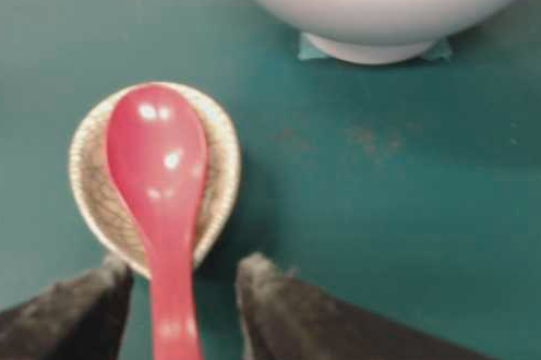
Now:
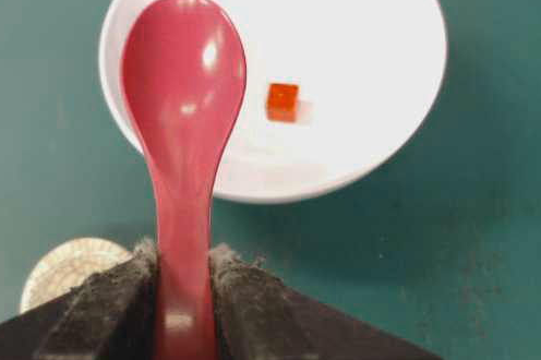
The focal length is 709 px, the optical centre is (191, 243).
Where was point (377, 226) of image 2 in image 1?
[506, 110]
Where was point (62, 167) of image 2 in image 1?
[139, 49]
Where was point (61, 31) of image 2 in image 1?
out of view
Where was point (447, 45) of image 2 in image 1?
out of view
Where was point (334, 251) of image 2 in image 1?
[453, 131]
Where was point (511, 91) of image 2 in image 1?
out of view
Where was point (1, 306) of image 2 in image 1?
[52, 169]
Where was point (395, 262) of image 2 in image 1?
[530, 144]
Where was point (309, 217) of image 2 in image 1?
[422, 99]
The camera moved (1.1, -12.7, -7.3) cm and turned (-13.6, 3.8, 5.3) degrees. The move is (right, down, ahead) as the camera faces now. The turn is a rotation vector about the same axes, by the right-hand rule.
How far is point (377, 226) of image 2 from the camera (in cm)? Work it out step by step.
In image 1: (506, 110)
Lens distortion: small
Corrected for the turn = (506, 110) rotated by (13.6, -3.8, -5.3) degrees = (452, -98)
Shift in y = -98 - 226 = -324 px
Pixels from centre = -98 - 243 = -341 px
Depth = (focal length × move down - pixels from centre × move ahead) / shift = (709 × (-12.7) - (-341) × (-7.3)) / (-324) = (-9004.3 - 2489.3) / (-324) = -11493.6 / (-324) = 35.5 cm
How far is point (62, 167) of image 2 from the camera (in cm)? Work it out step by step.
In image 1: (139, 49)
Lens distortion: small
Corrected for the turn = (139, 49) rotated by (13.6, -3.8, -5.3) degrees = (55, -142)
Shift in y = -142 - 167 = -309 px
Pixels from centre = -142 - 243 = -385 px
Depth = (focal length × move down - pixels from centre × move ahead) / shift = (709 × (-12.7) - (-385) × (-7.3)) / (-309) = (-9004.3 - 2810.5) / (-309) = -11814.8 / (-309) = 38.2 cm
